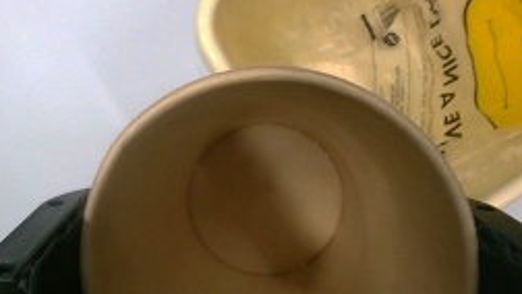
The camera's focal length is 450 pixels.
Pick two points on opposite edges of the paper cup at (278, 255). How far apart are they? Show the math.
Actual size ≈ 6.8 cm
Edge pixels: (83, 255), (475, 255)
Apparent size = 475 - 83 = 392 px
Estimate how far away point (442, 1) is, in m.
0.277
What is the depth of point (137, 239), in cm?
10.3
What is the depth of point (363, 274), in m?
0.121
